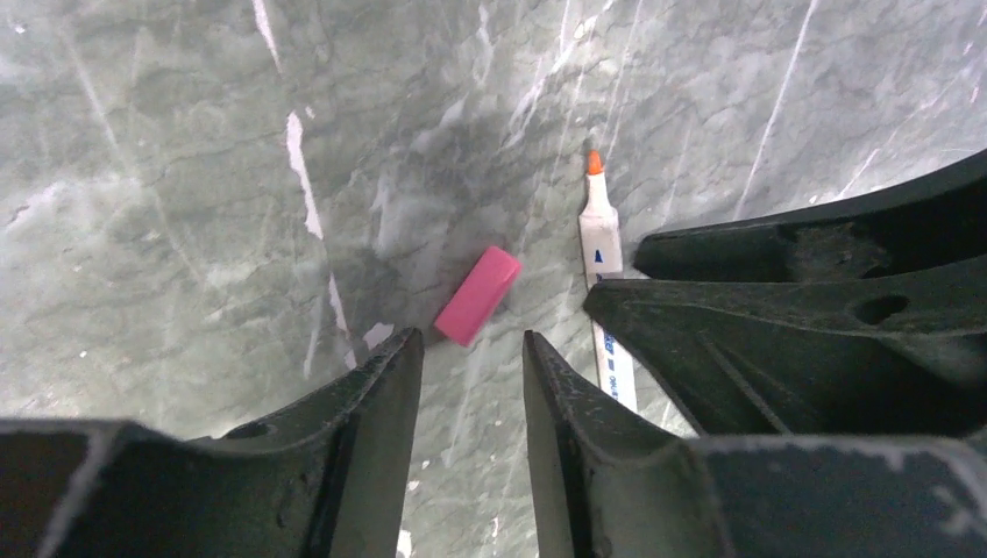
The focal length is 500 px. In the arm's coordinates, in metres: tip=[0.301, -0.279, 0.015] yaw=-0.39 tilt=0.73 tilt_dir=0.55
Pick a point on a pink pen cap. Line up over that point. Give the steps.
Pink pen cap: at (477, 295)
Spot straight below the gripper: (469, 339)
Offset right in the image ≈ 0.003 m
Offset up in the image ≈ 0.013 m
Image right, in the arm's axes = (cos(yaw), sin(yaw)) = (cos(-0.39), sin(-0.39)) = (0.925, -0.380)
Image up, in the arm's axes = (-sin(yaw), cos(yaw)) = (0.380, 0.925)
Move = offset right × image right + offset up × image up = 0.003 × (0.925, -0.380) + 0.013 × (0.380, 0.925) = (0.008, 0.011) m
New position = tip + move = (0.301, -0.279) + (0.008, 0.011) = (0.309, -0.268) m
Length of the move = √(0.008² + 0.011²) = 0.014 m
Lined up already (within 0.02 m)? 0.014 < 0.02, so yes
